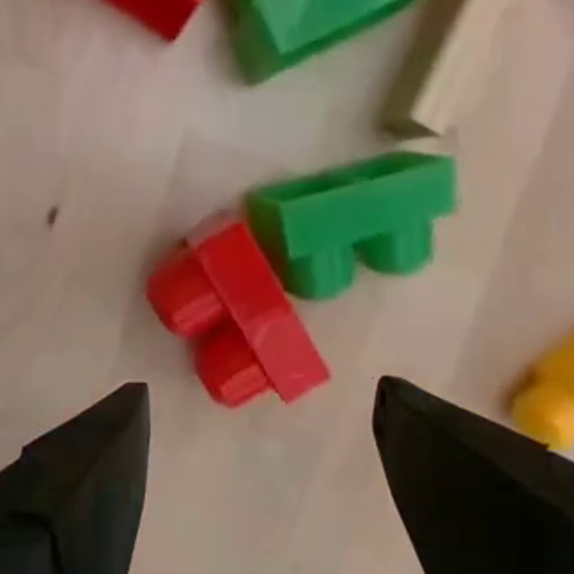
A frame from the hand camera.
The forward distance from the fingertips along the gripper's axis to the red block at column 236, row 310 is 3 inches.
